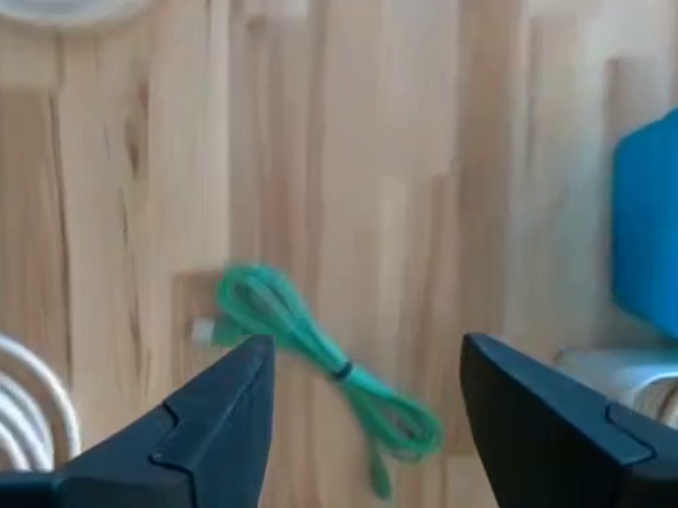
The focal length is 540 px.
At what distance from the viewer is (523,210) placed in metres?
0.327

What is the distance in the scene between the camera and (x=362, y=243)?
1.040ft

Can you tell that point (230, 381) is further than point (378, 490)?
No

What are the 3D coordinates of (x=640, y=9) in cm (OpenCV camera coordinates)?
(18.2, -14.8, 32.8)

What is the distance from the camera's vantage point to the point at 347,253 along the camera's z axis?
316 mm

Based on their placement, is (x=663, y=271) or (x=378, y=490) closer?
(x=663, y=271)

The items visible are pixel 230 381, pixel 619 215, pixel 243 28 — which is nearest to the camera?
pixel 230 381

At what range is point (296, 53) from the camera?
30.6cm

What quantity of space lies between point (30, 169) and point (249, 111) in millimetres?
127

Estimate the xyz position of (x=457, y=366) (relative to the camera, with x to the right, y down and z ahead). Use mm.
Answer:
(72, 69, 328)

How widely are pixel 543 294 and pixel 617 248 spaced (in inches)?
2.05

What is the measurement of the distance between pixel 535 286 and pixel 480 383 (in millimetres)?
253

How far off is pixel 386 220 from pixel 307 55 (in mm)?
105

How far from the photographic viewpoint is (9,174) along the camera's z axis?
293 mm

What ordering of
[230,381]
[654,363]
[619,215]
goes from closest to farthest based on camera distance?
1. [230,381]
2. [654,363]
3. [619,215]

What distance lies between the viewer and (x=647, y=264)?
0.970 ft

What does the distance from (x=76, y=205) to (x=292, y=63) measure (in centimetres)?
14.7

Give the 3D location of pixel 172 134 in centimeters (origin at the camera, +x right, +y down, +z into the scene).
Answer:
(-9.5, -6.8, 30.1)

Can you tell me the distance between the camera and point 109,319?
304mm

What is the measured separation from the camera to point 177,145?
30.2 centimetres

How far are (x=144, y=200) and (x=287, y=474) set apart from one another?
18.4 cm

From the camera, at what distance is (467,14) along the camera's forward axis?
316mm

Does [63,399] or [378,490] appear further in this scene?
[378,490]
